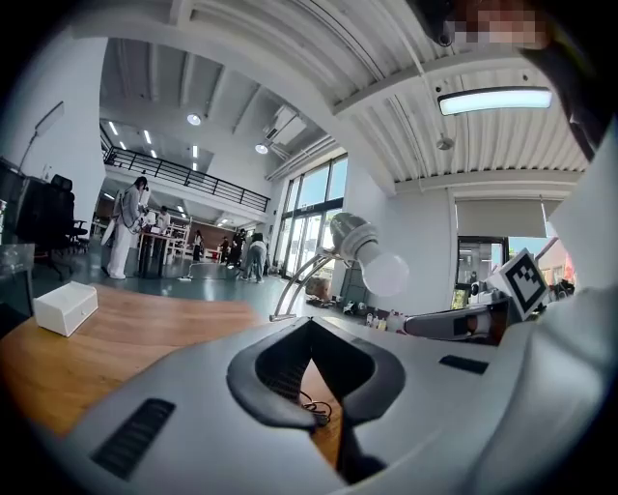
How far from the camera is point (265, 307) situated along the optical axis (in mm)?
2240

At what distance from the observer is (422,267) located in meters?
2.171

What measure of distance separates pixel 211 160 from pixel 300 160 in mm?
3939

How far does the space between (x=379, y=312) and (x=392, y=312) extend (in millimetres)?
307

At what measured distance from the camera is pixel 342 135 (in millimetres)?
1560

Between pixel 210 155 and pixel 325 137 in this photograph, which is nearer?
pixel 325 137

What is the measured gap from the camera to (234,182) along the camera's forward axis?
5951mm

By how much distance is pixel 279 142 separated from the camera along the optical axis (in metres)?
5.288

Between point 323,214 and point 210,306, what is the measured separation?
4279 mm

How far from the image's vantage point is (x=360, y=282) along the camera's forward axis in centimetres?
283.8

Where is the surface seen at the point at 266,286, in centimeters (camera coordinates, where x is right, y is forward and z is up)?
(-116.4, 374.7, -106.6)

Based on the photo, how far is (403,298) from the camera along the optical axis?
7.504 feet

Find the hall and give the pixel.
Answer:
[126,227]

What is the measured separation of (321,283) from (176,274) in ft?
11.378

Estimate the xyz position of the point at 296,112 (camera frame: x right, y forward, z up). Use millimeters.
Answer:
(-422, 3863, 4501)

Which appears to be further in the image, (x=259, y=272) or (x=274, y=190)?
(x=274, y=190)

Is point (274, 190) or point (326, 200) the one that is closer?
point (326, 200)

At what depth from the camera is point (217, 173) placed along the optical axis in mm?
5430
